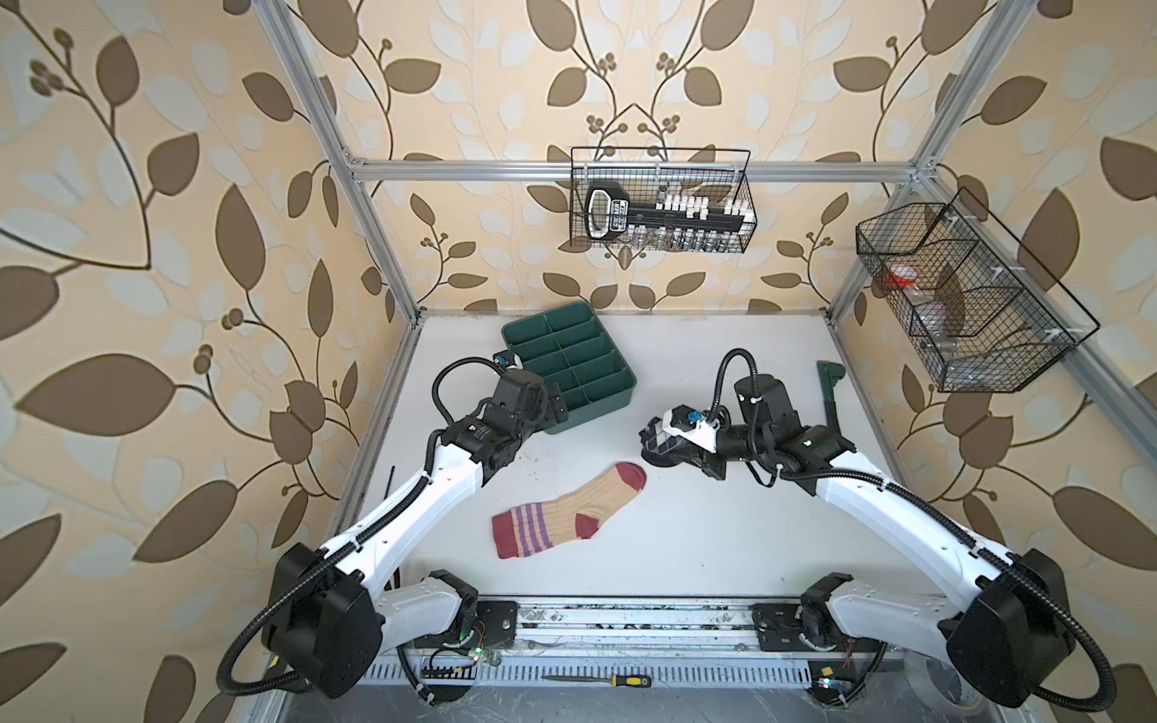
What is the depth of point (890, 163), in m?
0.930
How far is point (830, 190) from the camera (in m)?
0.986
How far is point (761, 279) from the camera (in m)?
1.177
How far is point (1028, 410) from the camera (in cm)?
71.3
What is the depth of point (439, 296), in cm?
122.0
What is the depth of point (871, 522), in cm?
50.4
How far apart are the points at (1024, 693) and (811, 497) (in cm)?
23.7
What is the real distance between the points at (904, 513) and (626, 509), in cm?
50.8
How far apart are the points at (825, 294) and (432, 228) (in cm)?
104.5
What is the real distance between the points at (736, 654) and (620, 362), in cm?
59.0
